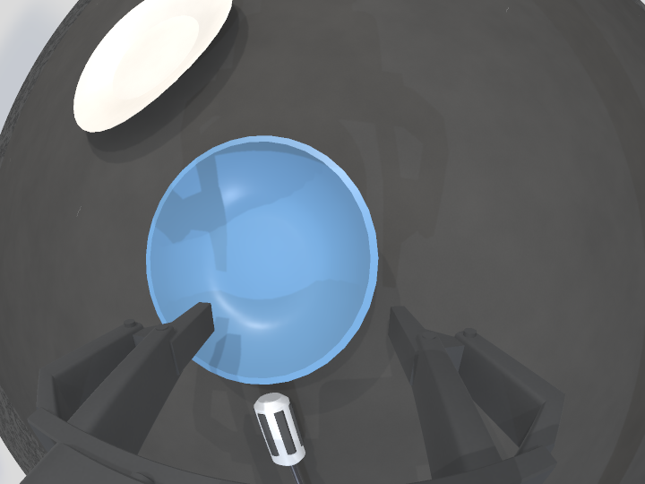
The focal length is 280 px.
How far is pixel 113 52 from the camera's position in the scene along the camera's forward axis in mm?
168

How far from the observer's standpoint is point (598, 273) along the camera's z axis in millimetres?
114

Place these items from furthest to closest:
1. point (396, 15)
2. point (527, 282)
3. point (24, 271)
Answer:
point (24, 271), point (396, 15), point (527, 282)

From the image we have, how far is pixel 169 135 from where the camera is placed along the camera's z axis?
0.16m

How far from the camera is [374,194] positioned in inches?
5.38

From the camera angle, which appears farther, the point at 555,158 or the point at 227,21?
the point at 227,21

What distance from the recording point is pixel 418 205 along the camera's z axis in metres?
0.13

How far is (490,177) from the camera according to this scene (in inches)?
5.10

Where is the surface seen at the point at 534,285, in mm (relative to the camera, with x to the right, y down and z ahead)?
(117, 24, 121)

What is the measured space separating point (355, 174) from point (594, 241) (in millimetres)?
161

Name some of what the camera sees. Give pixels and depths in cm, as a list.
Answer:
- plate [144, 58]: 16.6 cm
- bowl [264, 257]: 13.6 cm
- screwdriver [280, 431]: 11.3 cm

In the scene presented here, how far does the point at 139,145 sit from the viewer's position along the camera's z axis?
160 mm

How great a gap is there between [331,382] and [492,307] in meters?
0.09

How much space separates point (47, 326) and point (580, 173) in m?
0.45

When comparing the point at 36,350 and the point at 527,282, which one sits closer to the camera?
the point at 527,282

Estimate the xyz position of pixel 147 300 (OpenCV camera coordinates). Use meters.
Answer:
(-0.110, 0.037, 0.148)

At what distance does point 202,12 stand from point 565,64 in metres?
0.30

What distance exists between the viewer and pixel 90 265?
0.517 ft
